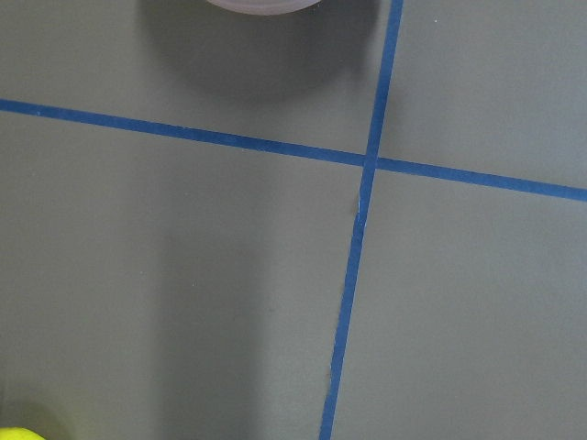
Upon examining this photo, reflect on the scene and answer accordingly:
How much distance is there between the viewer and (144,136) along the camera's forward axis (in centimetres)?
36.5

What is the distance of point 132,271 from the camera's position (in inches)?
14.47

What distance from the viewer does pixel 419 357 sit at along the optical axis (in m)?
0.36

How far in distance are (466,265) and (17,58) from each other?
1.397 ft

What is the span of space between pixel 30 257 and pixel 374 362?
0.31 metres

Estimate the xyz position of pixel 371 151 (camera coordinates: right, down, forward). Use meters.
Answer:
(0.066, -0.057, 0.361)

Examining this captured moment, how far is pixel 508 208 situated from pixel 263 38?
0.25 metres

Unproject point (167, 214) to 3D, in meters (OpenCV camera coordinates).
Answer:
(-0.110, -0.003, 0.366)

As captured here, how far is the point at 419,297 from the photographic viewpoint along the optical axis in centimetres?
36.3

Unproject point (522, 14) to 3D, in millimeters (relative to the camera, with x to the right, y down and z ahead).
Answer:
(192, -173, 356)

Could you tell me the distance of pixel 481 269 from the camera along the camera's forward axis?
361mm

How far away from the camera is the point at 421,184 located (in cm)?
36.1

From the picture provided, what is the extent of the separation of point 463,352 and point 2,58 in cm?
47.3

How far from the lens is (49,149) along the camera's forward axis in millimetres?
367

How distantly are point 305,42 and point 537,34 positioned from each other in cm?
19.5

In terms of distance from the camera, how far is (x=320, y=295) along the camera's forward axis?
36.4 cm

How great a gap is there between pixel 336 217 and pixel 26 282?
276 mm

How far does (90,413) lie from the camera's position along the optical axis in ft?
1.22
